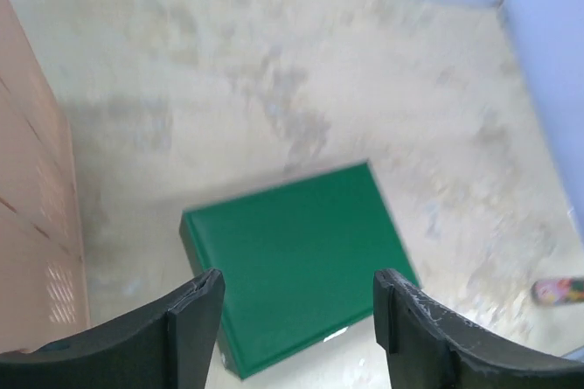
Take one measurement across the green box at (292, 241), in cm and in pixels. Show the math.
Real size ≈ 16.5 cm
Opposite edges: (274, 188), (326, 336)
Size in the image = √((326 − 274)² + (336 − 188)²) = 157 px
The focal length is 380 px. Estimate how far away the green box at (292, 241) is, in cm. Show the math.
Depth = focal length × real size ÷ size in the image = 380 × 16.5 ÷ 157 = 39.9 cm
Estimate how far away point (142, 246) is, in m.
0.42
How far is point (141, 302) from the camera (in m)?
0.41
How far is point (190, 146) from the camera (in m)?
0.48
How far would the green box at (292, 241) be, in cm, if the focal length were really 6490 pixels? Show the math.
Depth = focal length × real size ÷ size in the image = 6490 × 16.5 ÷ 157 = 682.1 cm
